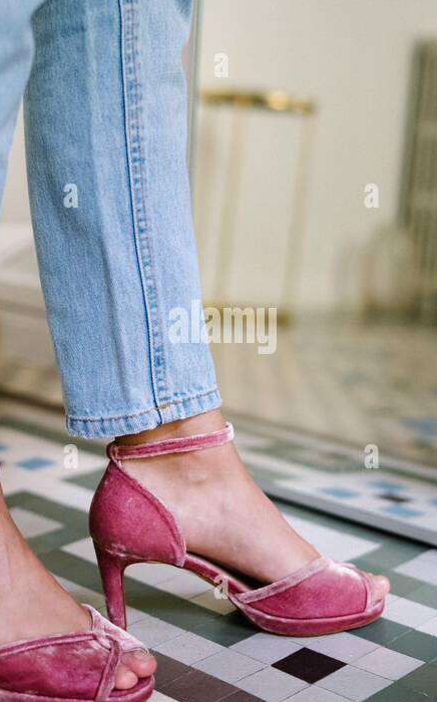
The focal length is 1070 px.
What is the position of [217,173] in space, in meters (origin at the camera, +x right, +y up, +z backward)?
(0.00, 0.43, -2.63)

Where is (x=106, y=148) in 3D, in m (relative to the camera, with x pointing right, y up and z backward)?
(-0.07, 0.12, -0.65)

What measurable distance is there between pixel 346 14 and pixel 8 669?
8.04 feet

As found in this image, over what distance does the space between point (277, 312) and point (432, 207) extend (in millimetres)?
630

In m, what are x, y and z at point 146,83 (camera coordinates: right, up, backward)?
(-0.04, 0.16, -0.66)

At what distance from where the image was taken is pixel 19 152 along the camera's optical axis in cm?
108

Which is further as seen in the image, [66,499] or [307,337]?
[307,337]

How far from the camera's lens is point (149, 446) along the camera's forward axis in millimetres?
674

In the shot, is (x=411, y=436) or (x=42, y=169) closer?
(x=42, y=169)

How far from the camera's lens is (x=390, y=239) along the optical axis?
2.93 m

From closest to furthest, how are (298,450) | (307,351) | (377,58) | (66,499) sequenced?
1. (66,499)
2. (298,450)
3. (307,351)
4. (377,58)

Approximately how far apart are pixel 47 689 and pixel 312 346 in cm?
171

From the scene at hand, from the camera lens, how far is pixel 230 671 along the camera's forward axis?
0.67 meters

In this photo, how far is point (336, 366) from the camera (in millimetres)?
1983

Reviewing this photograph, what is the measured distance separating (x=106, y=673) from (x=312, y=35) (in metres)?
2.37

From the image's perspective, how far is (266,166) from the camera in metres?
2.72

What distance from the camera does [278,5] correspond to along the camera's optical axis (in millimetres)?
2539

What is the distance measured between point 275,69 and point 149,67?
6.92 feet

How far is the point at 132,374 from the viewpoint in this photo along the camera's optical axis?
2.17ft

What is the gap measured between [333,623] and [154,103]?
361 millimetres

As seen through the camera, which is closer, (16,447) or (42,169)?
(42,169)

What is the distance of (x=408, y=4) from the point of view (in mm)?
2796

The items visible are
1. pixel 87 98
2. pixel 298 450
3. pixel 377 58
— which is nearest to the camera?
pixel 87 98
